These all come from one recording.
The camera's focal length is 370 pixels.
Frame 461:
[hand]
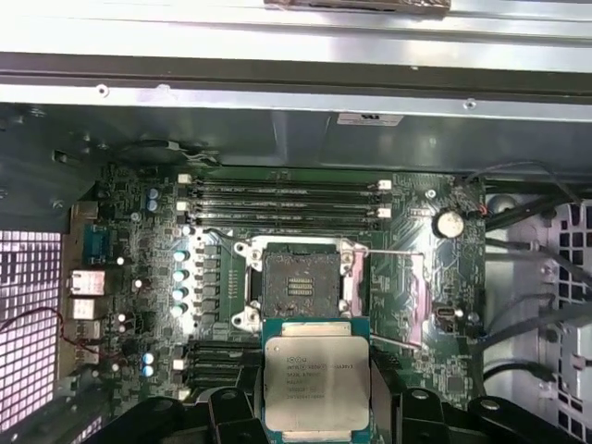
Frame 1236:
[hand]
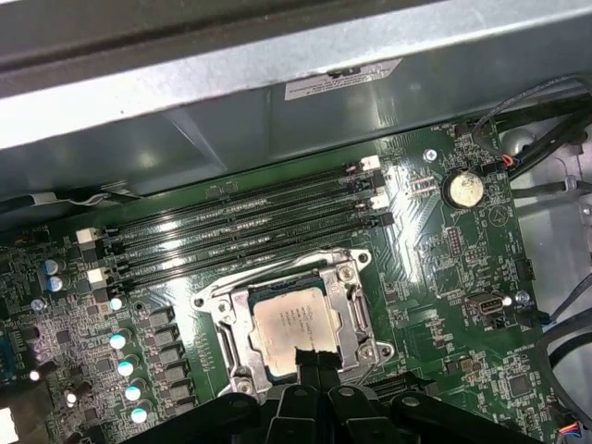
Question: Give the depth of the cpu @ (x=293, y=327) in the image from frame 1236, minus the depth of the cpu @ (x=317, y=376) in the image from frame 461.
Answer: 5.0 cm

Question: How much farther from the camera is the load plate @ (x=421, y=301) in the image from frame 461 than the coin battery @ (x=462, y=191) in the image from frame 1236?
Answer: 7.5 cm

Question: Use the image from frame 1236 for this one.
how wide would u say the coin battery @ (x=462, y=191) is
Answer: 2.4 cm

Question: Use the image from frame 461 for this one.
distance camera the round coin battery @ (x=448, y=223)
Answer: 28.0 cm

